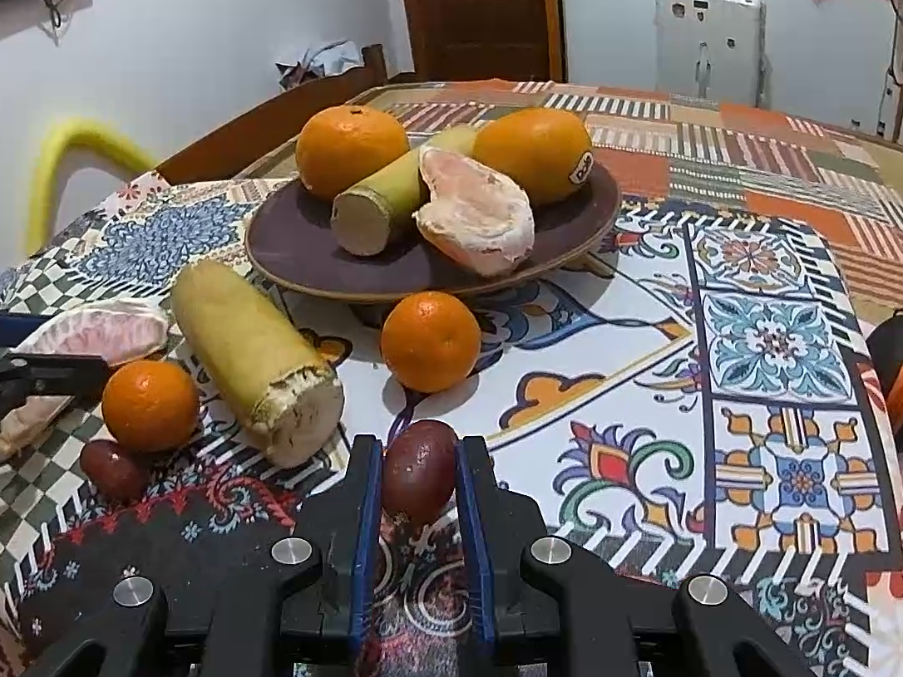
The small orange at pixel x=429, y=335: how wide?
approximately 33 mm
